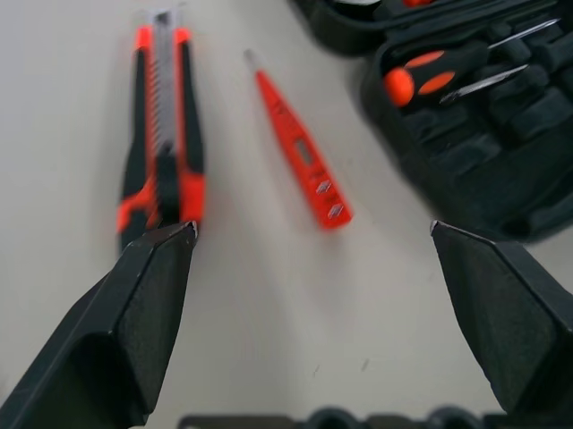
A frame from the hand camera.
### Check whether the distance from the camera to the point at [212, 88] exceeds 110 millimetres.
Yes

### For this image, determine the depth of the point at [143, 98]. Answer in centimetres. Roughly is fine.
Close to 18 centimetres.

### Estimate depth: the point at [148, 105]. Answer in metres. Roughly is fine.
Close to 0.18 metres.

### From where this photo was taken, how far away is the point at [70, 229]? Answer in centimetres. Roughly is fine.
That's 16 centimetres.

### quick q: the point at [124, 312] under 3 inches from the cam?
Yes

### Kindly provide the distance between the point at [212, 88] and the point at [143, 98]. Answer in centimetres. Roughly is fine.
Estimated: 4 centimetres.

